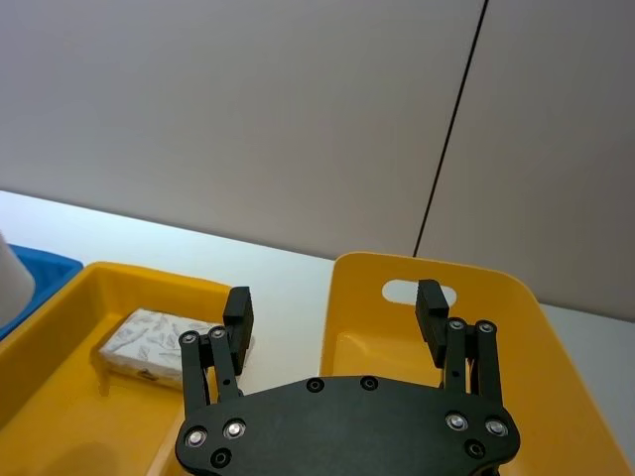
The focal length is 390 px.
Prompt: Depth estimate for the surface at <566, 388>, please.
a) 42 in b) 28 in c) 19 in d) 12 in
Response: d) 12 in

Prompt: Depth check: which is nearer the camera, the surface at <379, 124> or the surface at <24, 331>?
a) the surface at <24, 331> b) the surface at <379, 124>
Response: a) the surface at <24, 331>

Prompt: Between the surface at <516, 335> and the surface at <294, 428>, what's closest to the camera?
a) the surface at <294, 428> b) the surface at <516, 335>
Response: a) the surface at <294, 428>

